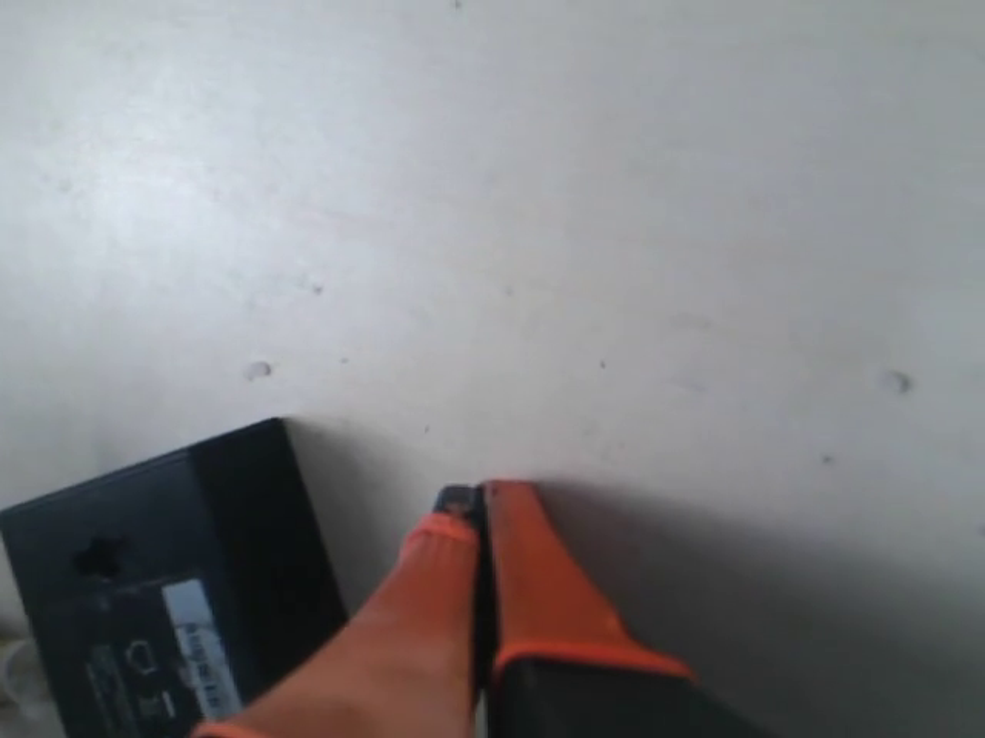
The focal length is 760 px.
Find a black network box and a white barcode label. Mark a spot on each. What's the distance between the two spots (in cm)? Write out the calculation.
Black network box: pixel (176, 580), depth ≈ 11.8 cm
White barcode label: pixel (200, 644), depth ≈ 11.8 cm
Difference in the image plane ≈ 1.1 cm
Depth difference = 11.8 - 11.8 = 0.0 cm
Distance = √(difference in the image plane² + depth difference²) = √(1.1² + 0.0²) = 1.1 cm
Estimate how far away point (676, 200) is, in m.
0.109
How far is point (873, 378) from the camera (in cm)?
10.2
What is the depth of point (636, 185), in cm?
11.1
